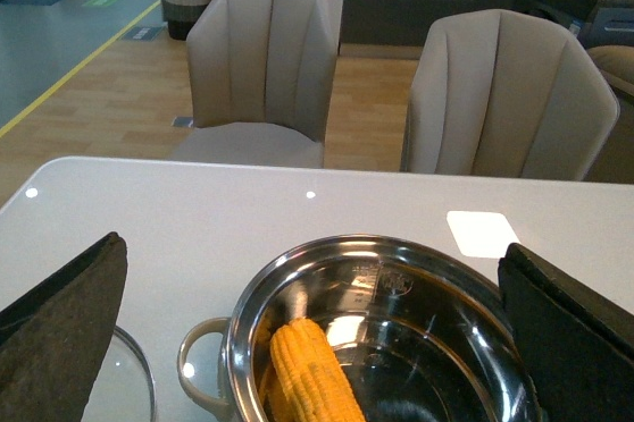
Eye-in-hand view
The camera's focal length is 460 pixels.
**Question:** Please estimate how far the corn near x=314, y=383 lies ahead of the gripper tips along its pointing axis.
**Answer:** Only counting the approach direction, the corn near x=314, y=383 is forward of the fingertip plane by 5.1 in.

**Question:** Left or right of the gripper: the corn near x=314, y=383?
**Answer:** Horizontally, the corn near x=314, y=383 is offset from the gripper to the right.

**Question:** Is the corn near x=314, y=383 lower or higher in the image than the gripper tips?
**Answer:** In the image, the corn near x=314, y=383 appears lower than the gripper tips.

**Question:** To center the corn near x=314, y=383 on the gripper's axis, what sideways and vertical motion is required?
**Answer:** To line the gripper up with the corn near x=314, y=383 in its own frame, it should move 1.0 in right and 9.6 in down.

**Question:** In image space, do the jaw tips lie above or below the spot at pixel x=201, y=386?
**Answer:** The jaw tips appear above the spot at pixel x=201, y=386 in the picture.

